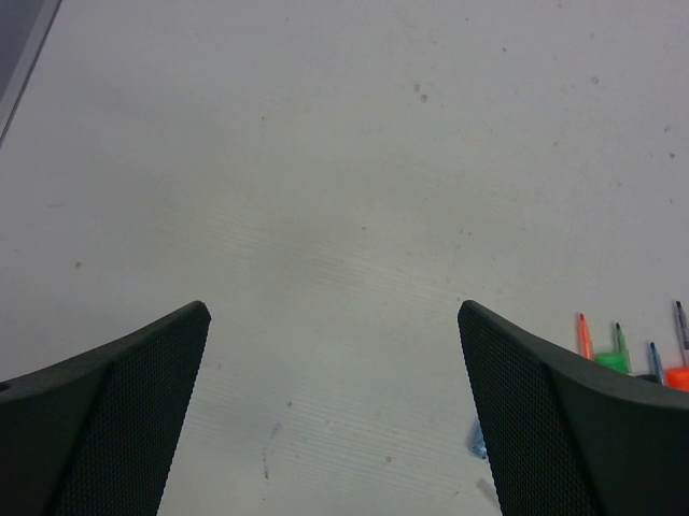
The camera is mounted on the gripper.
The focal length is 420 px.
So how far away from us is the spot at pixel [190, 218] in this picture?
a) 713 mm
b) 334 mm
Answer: b
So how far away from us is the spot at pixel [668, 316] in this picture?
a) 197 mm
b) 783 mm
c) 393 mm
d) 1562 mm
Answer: c
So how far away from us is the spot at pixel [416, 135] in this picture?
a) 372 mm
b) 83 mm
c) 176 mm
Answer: a
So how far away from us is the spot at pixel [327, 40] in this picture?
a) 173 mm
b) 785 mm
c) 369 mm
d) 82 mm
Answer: c
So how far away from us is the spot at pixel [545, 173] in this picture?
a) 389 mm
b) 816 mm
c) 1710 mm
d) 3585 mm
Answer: a
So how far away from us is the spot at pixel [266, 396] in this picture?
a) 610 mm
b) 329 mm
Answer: b
